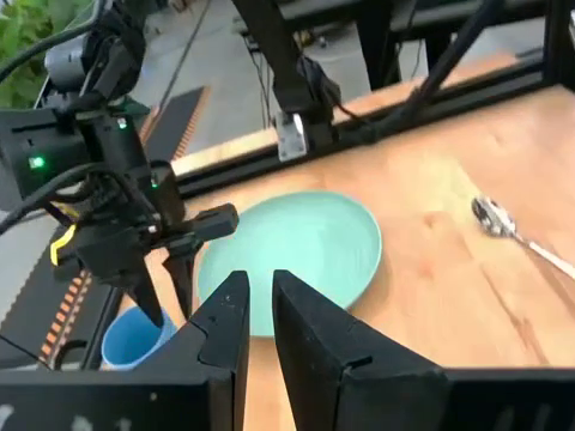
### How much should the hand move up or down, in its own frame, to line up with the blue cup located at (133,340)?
Down by 21.8 cm.

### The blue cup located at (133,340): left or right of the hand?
Left.

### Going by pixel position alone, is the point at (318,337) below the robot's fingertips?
Yes.

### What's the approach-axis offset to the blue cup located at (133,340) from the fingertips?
26.1 cm.

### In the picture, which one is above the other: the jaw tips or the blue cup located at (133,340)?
The jaw tips.

